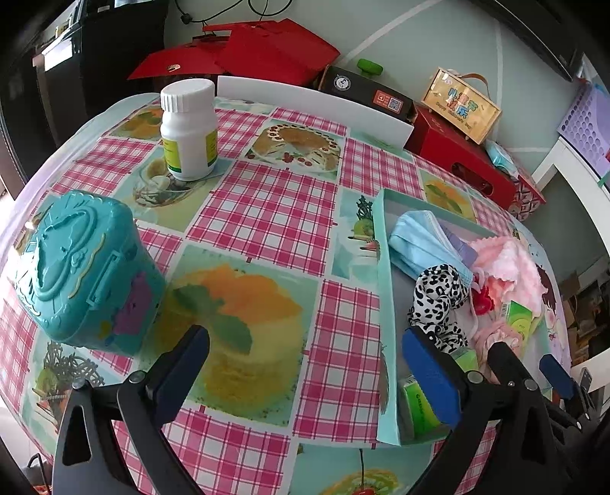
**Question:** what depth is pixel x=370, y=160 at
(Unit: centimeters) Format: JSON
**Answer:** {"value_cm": 30.7}

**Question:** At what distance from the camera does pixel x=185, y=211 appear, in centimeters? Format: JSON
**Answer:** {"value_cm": 19.9}

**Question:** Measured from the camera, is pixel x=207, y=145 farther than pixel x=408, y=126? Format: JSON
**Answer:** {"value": false}

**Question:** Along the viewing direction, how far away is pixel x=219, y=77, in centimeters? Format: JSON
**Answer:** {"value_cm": 34.5}

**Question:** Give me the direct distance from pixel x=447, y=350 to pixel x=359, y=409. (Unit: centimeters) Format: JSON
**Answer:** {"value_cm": 8.3}

